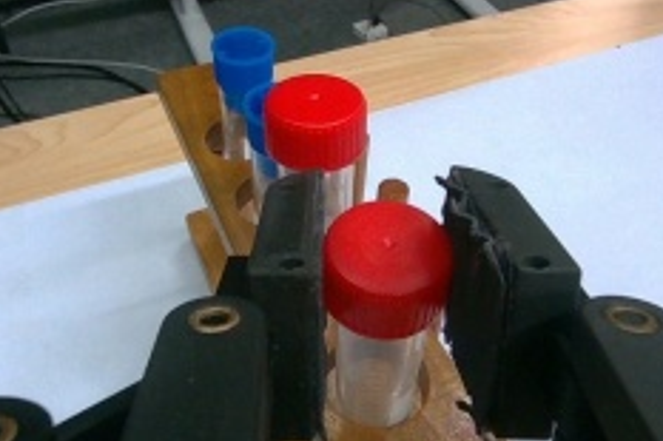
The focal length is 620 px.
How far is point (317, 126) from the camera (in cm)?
11.0
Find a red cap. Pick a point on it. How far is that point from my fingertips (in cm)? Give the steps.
Where the fingertips would meet: at (384, 238), depth ≈ 11.2 cm
Red cap: at (317, 129), depth ≈ 11.0 cm
Forward = object depth − fingertip depth = 11.0 − 11.2 = -0.2 cm
Right of the fingertips ≈ -1.2 cm
Down from the fingertips ≈ -1.9 cm
Distance = √(forward² + right² + down²) = √((-0.2)² + (-1.2)² + (-1.9)²) = 2.3 cm
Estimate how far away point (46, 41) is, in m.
1.555
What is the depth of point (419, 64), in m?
0.413
